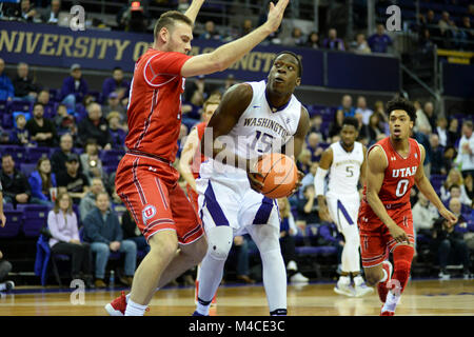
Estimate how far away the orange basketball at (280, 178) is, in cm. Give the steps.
Opposite edges: (277, 152), (277, 198)
Actual span: about 32.5 cm
Span in pixels = 198 - 152 = 46 px
Focal length: about 710 px
Distance from the camera = focal length * actual span / span in pixels = 710 * 32.5 / 46 = 501.6 cm
